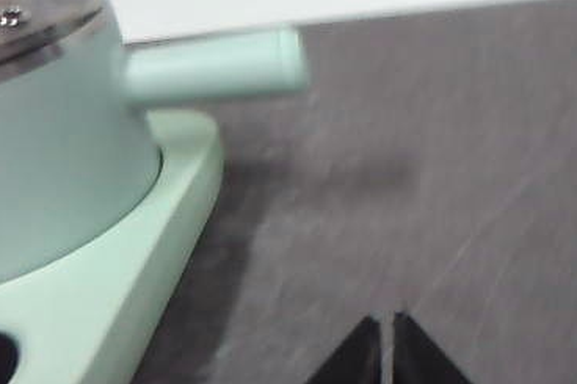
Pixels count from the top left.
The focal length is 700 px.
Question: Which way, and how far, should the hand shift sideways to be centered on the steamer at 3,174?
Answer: left by 14.7 cm

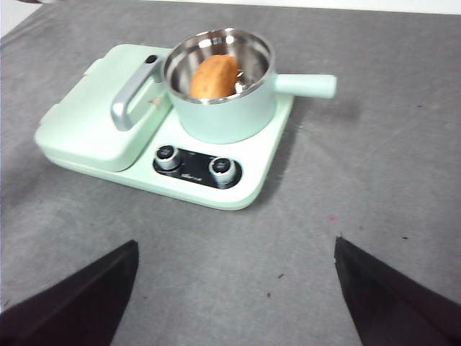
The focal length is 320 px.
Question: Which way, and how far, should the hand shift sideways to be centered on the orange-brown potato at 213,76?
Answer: left by 3.1 cm

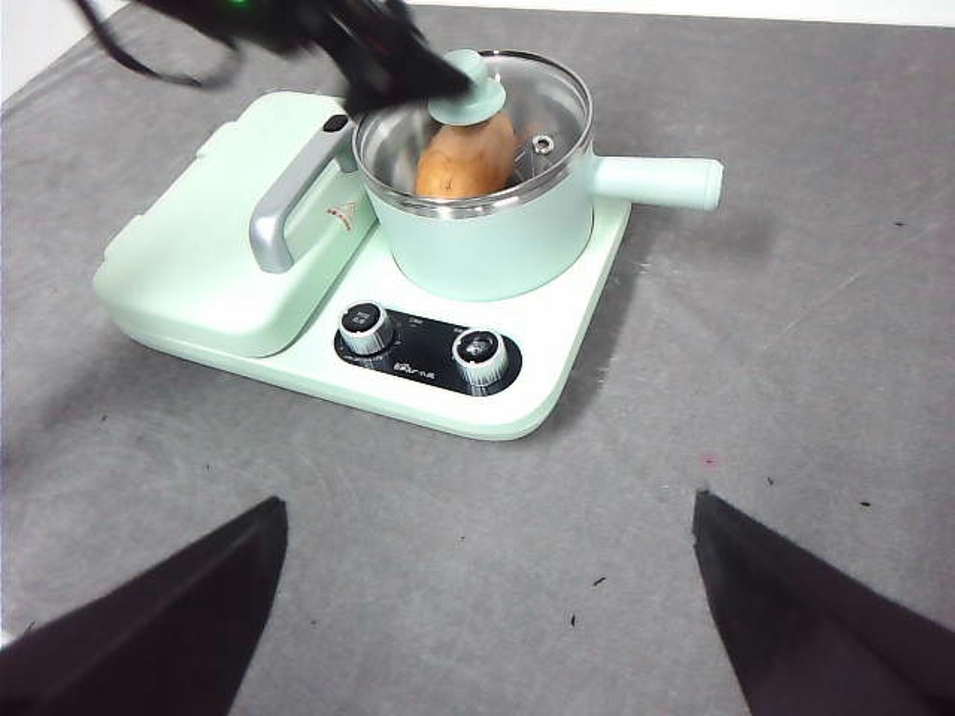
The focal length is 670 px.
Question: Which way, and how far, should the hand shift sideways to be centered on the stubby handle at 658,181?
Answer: right by 10.6 cm

